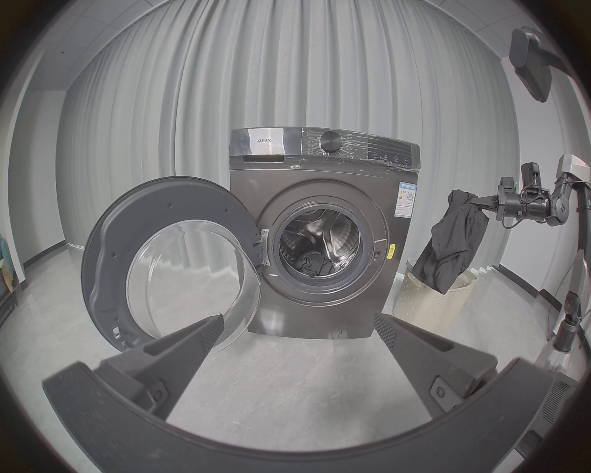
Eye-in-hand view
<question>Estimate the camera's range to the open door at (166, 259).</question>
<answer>25.6 centimeters.</answer>
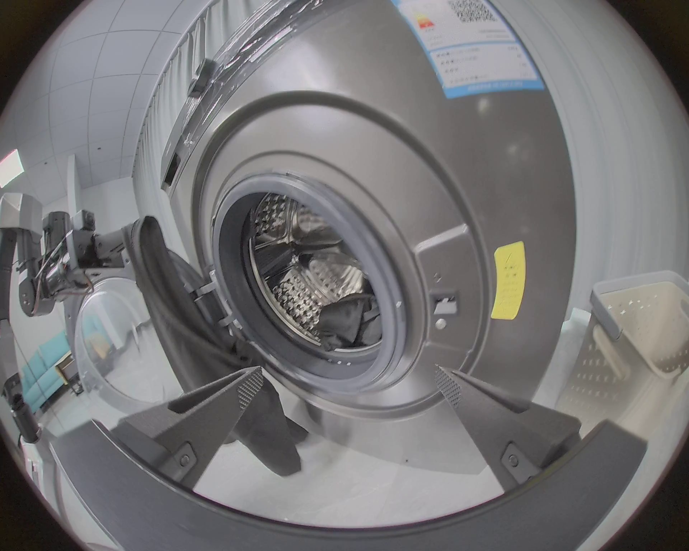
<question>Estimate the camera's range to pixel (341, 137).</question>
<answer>12.3 centimeters.</answer>
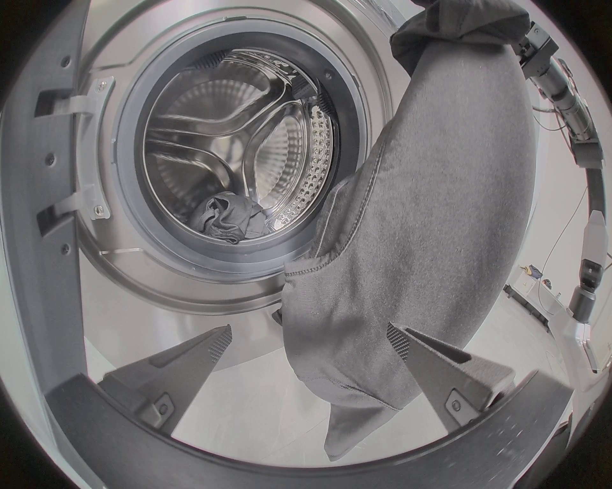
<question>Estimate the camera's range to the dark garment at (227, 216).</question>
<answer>26.8 centimeters.</answer>
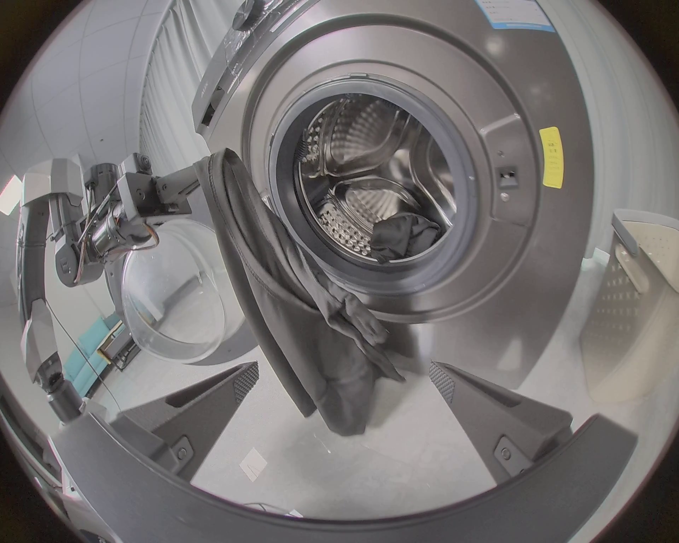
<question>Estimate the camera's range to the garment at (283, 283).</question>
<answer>18.8 centimeters.</answer>
